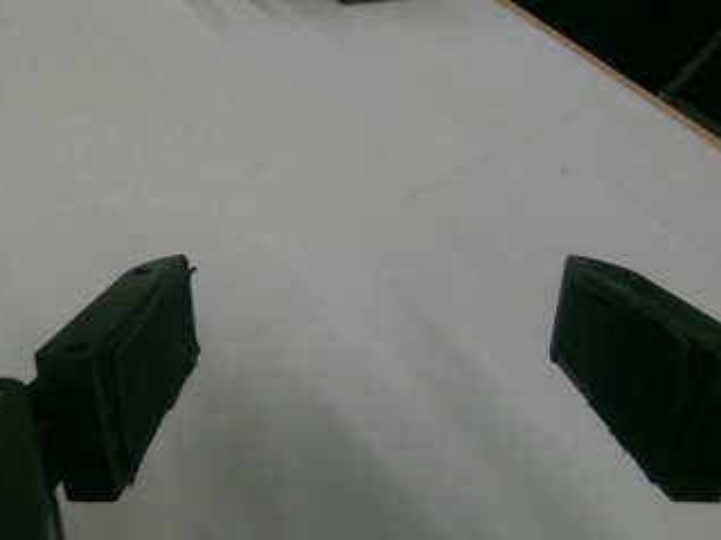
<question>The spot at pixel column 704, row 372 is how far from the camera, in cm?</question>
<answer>Looking through the camera, the spot at pixel column 704, row 372 is about 6.6cm away.</answer>
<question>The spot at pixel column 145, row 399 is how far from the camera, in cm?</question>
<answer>Looking through the camera, the spot at pixel column 145, row 399 is about 7.3cm away.</answer>
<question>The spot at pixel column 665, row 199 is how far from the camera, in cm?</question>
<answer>Looking through the camera, the spot at pixel column 665, row 199 is about 28.0cm away.</answer>
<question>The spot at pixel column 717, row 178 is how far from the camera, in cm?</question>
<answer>Looking through the camera, the spot at pixel column 717, row 178 is about 32.5cm away.</answer>
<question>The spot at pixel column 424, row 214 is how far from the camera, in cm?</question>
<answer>Looking through the camera, the spot at pixel column 424, row 214 is about 19.5cm away.</answer>
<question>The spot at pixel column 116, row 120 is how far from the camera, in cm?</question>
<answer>Looking through the camera, the spot at pixel column 116, row 120 is about 16.9cm away.</answer>
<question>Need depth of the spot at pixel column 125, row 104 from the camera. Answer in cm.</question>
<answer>The z-distance from the camera to the spot at pixel column 125, row 104 is 17.6cm.</answer>
